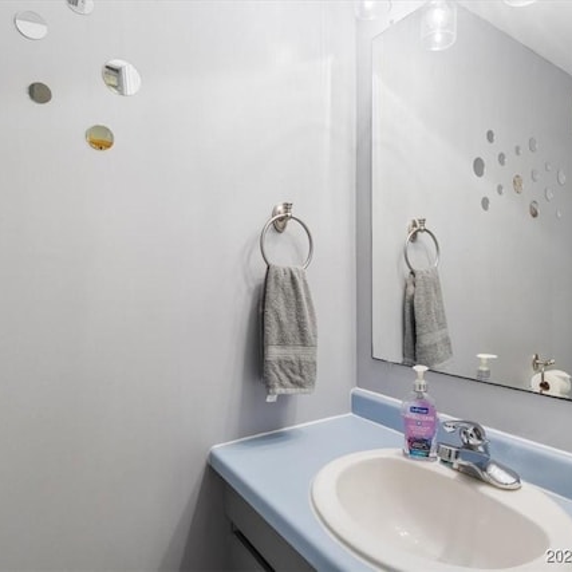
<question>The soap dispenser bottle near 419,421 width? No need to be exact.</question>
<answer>About 3 inches.</answer>
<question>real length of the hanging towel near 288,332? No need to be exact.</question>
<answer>About 12 inches.</answer>
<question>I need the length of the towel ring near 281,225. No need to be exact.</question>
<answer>About 6 inches.</answer>
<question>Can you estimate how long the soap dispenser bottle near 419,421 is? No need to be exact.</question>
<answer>About 8 inches.</answer>
